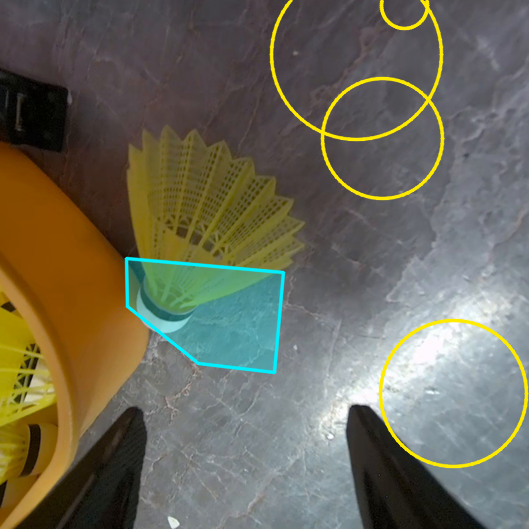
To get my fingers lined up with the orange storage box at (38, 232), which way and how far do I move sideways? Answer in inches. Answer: 3.2 in to the left
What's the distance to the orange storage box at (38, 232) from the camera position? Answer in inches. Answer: 4.6 in
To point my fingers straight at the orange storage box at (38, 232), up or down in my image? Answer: up
